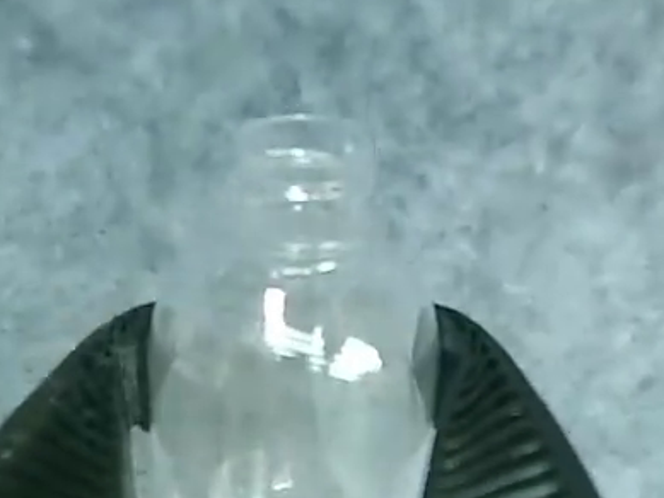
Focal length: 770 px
**What's the distance to the spot at pixel (396, 162) from the camera position? Tell me briefly.**
Around 13.0 centimeters.

**What's the distance to the spot at pixel (603, 480) from the camera position? Tell me briefly.**
Around 16.1 centimeters.

**What's the distance to the spot at pixel (12, 394) from the camera position? Tell me briefly.**
Around 14.5 centimeters.

**What's the distance to the spot at pixel (45, 195) from the camera position? Tell me briefly.**
Around 13.0 centimeters.

**What's the distance to the spot at pixel (232, 26) from the camera position? Tell me briefly.**
Around 11.9 centimeters.

**What's the distance to the spot at pixel (133, 335) from the camera position? Tell me briefly.**
Around 11.2 centimeters.

**Give an estimate of the distance between the spot at pixel (45, 195) and the spot at pixel (598, 309). Tell me briefly.**
About 10.0 centimeters, straight-line.

**How much distance separates the camera from the spot at pixel (598, 309)? Tell me briefly.**
Somewhere near 14.4 centimeters.

